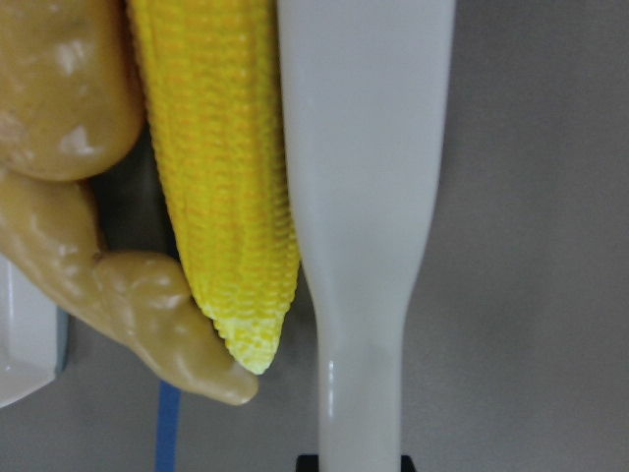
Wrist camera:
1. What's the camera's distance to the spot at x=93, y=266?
15.7 centimeters
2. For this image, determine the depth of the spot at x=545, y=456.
21.3 centimeters
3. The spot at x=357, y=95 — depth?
10.2 centimeters
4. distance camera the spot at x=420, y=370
20.0 centimeters
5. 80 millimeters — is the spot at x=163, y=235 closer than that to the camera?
no
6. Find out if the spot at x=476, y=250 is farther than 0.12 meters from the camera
yes
